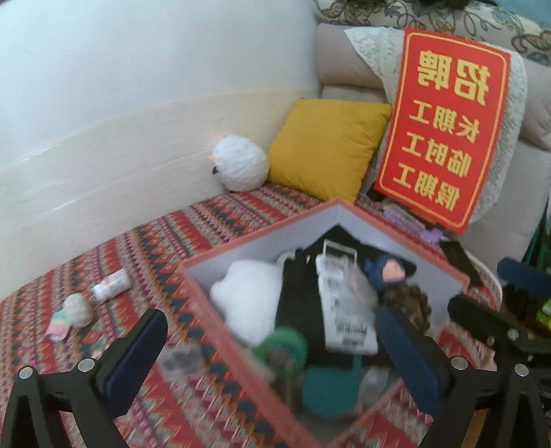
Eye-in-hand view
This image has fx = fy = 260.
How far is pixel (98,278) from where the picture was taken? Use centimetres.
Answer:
around 48.0cm
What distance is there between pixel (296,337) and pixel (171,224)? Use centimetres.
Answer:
around 50.4cm
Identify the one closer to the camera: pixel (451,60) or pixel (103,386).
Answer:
pixel (103,386)
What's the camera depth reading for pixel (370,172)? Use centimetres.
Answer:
around 76.5cm
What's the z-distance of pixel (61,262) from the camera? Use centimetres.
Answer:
around 56.2cm
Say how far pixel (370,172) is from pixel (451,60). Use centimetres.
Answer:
around 44.7cm
